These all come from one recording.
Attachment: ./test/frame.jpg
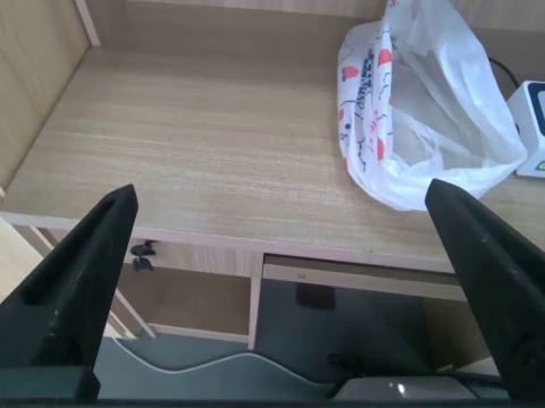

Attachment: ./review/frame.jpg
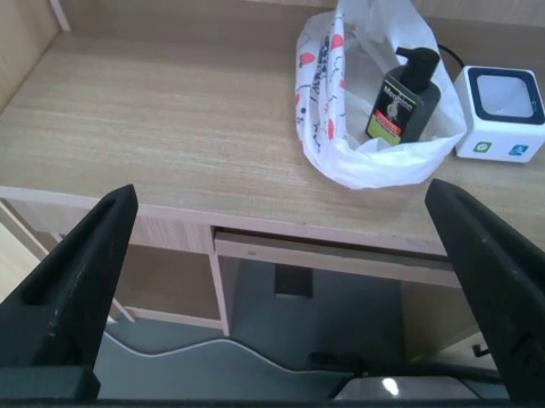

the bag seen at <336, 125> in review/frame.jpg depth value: 0.436 m
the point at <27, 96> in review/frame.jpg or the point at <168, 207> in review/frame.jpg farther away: the point at <27, 96> in review/frame.jpg
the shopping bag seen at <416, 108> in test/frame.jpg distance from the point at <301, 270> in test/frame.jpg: 0.288 m
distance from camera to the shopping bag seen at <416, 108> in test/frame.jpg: 0.552 m
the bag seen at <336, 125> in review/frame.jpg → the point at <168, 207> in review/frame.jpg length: 0.224 m
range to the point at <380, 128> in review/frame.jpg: 0.497 m
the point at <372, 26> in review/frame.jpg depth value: 0.581 m
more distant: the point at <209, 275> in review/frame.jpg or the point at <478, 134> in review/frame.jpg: the point at <209, 275> in review/frame.jpg
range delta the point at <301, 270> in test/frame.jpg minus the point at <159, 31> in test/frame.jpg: -0.104 m
